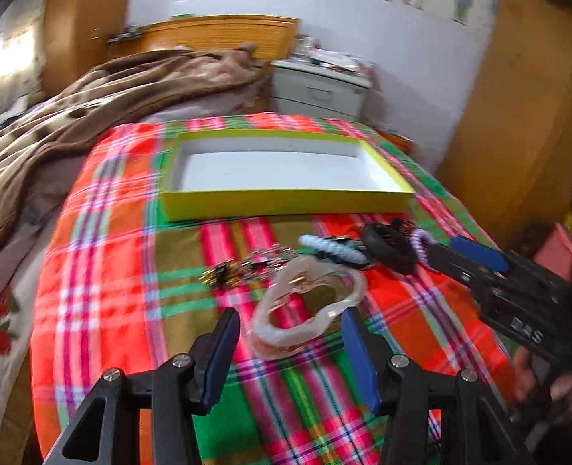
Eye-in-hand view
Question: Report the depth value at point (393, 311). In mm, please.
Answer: 183

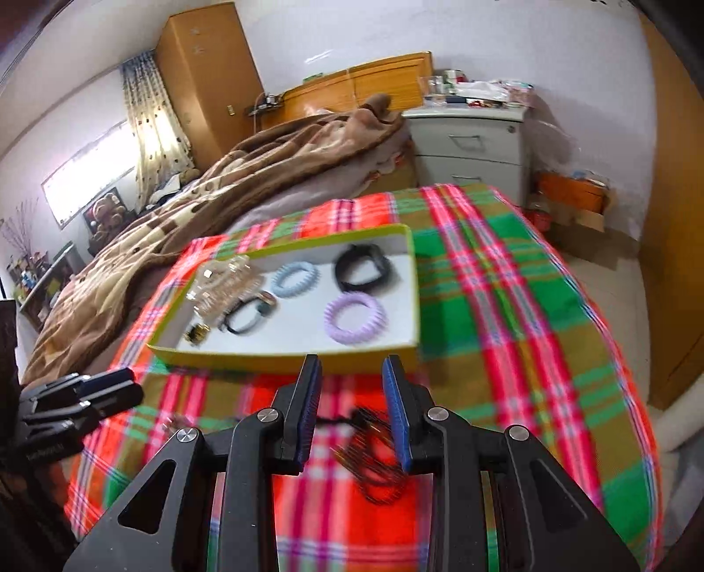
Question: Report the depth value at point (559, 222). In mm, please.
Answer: 787

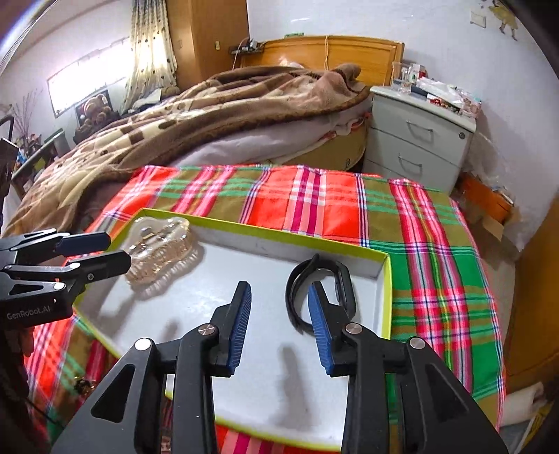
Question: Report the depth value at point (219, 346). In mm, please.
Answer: 72

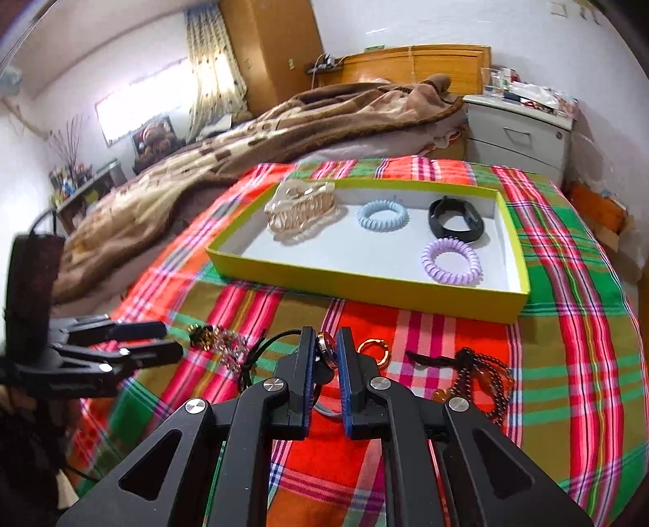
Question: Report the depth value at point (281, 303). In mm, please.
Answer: 203

